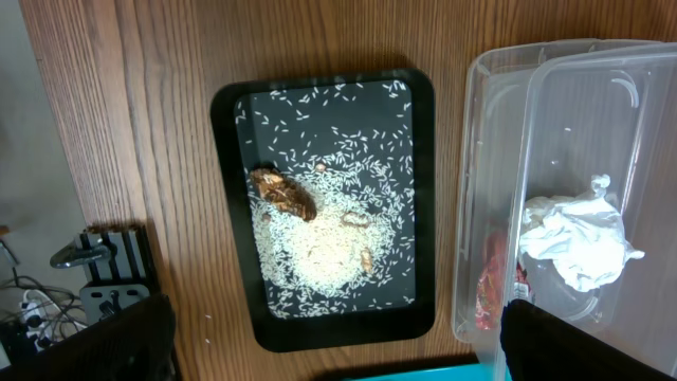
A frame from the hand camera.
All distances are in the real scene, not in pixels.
The distance separating the point at column 65, row 145 and the point at column 363, row 46 is roughly 11.4 in.
The point at column 200, row 29 appears at a camera distance of 11.6 in.
The point at column 382, row 291 has a depth from the camera of 15.1 in.
Judging by eye, the point at column 233, row 158 is 12.8 in from the camera.
The point at column 233, row 158 and the point at column 151, row 82 sit about 3.8 in from each other.
The distance from the camera to the point at column 151, row 82 comes out to 12.0 in.
